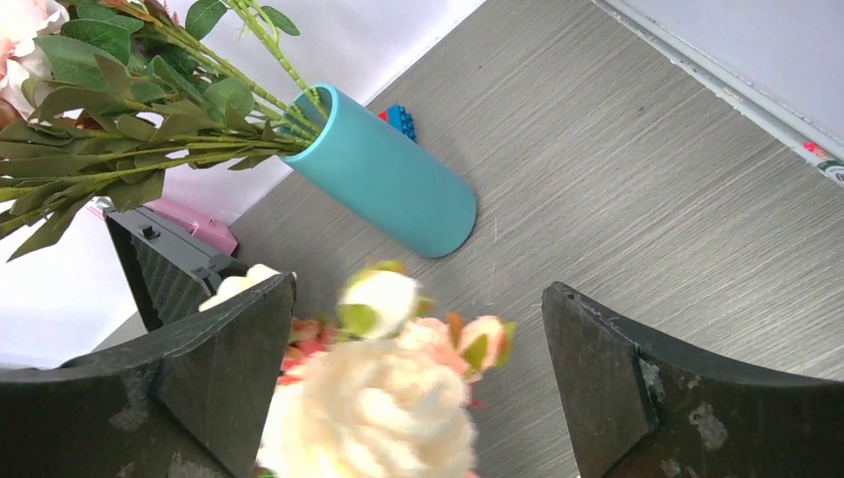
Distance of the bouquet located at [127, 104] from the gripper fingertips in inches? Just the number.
7.6
